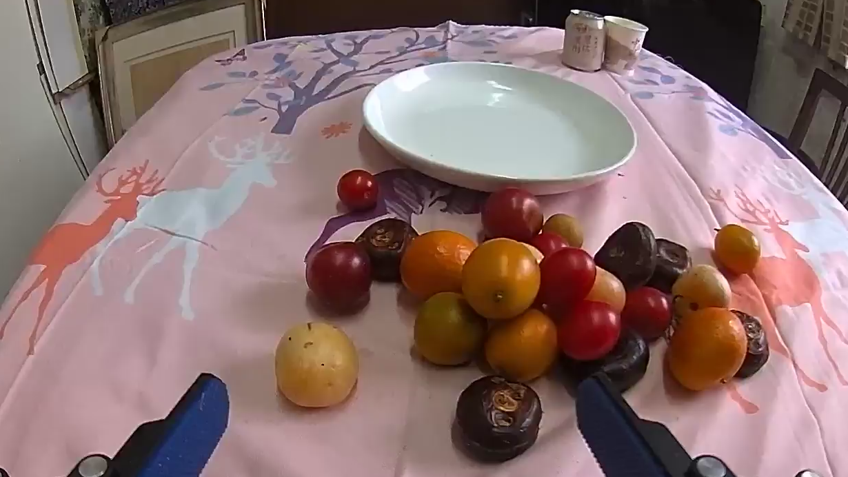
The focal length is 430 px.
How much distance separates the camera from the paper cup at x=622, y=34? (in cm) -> Roughly 51 centimeters from the viewpoint.
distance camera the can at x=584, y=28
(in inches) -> 21 inches from the camera.
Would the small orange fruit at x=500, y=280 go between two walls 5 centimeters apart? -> yes
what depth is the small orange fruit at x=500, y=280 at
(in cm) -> 18 centimeters, roughly.
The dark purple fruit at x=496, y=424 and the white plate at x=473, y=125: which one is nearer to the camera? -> Pretty sure it's the dark purple fruit.
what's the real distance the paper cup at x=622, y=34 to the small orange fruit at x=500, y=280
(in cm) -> Estimated: 57 centimeters.
